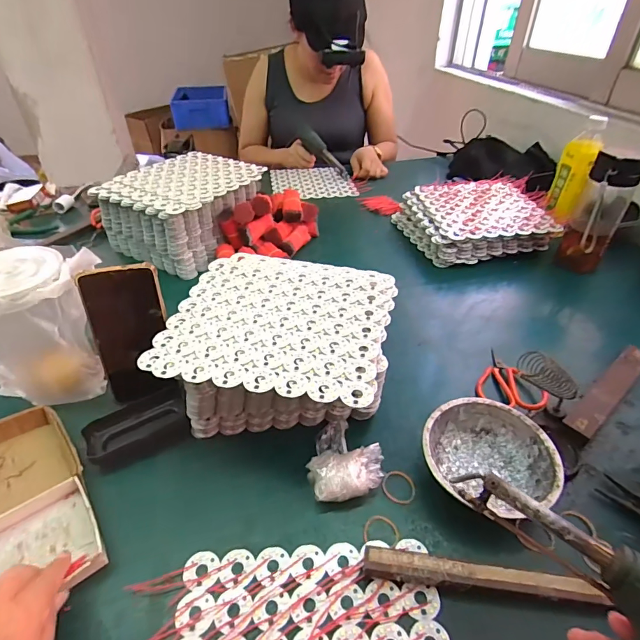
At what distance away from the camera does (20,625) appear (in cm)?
26.7

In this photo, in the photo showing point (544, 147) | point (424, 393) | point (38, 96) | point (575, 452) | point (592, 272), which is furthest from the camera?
point (38, 96)

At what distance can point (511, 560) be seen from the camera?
352mm

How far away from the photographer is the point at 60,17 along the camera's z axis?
156.7cm

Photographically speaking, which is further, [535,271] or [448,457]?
[535,271]

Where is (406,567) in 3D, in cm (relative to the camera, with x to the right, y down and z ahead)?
(7.1, 20.5, 33.4)

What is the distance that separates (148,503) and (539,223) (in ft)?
2.476

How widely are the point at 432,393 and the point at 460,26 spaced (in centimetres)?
139.5

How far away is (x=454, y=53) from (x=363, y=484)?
151.2 cm

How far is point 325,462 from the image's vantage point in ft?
1.332

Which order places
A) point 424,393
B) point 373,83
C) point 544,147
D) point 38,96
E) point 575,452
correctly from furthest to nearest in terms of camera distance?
point 38,96, point 373,83, point 544,147, point 424,393, point 575,452

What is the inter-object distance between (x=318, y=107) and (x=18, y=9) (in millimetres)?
1309

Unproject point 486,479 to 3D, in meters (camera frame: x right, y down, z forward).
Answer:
(0.122, 0.116, 0.294)

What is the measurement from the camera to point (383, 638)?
0.312 metres

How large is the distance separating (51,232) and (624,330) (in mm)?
1079

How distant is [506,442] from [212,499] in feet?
1.027

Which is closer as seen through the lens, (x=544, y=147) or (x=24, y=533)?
(x=24, y=533)

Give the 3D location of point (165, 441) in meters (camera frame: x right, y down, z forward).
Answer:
(-0.172, 0.136, 0.449)

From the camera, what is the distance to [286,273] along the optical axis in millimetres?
533

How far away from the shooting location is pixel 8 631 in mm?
261

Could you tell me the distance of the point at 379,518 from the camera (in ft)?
1.254

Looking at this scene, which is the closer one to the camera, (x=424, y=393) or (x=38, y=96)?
(x=424, y=393)

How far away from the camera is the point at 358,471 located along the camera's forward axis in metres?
0.399
